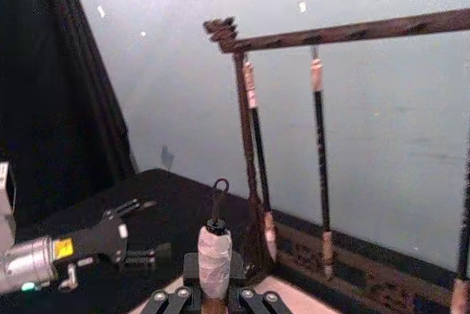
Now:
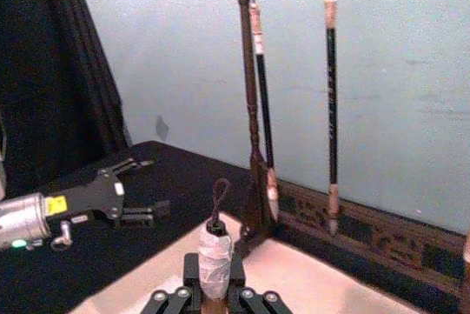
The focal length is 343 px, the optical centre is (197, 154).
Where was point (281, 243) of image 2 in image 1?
[280, 281]
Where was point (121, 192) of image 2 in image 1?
[124, 235]
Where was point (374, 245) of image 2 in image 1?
[367, 291]
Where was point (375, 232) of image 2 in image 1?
[368, 279]
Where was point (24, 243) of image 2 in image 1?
[33, 285]
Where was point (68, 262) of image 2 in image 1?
[74, 299]
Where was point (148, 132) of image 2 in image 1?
[153, 160]
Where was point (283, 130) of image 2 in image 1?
[283, 166]
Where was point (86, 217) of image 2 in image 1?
[91, 260]
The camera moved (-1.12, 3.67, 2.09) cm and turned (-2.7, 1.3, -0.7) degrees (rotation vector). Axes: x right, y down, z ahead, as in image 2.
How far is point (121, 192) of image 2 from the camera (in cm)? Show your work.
Match in image 1: (124, 235)
Lens distortion: small
With the camera's turn undone = (124, 235) rotated by (2.7, -1.3, 0.7) degrees = (116, 218)
Disparity in y = 218 - 192 = 26 px
Pixels from centre = 218 - 154 = 64 px
Depth = (focal length * move down - pixels from centre * move ahead) / disparity = (343 * 3.67 - 64 * 2.09) / 26 = (1258.81 - 133.76) / 26 = 1125.05 / 26 = 43.3 cm
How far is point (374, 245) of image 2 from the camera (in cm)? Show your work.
Match in image 1: (367, 291)
Lens distortion: small
With the camera's turn undone = (367, 291) rotated by (2.7, -1.3, 0.7) degrees = (353, 273)
Disparity in y = 273 - 245 = 28 px
Pixels from centre = 273 - 154 = 119 px
Depth = (focal length * move down - pixels from centre * move ahead) / disparity = (343 * 3.67 - 119 * 2.09) / 28 = (1258.81 - 248.71) / 28 = 1010.1 / 28 = 36.1 cm
